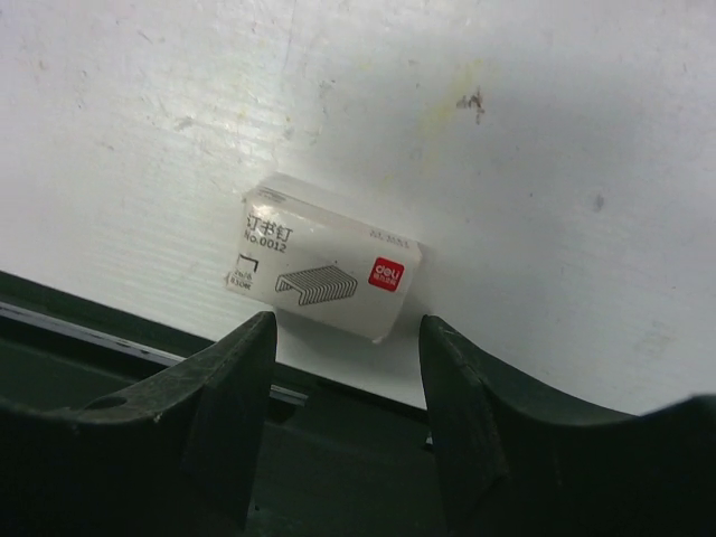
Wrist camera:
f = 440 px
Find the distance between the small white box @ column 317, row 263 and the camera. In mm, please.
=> 124
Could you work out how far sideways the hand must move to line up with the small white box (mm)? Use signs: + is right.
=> -8
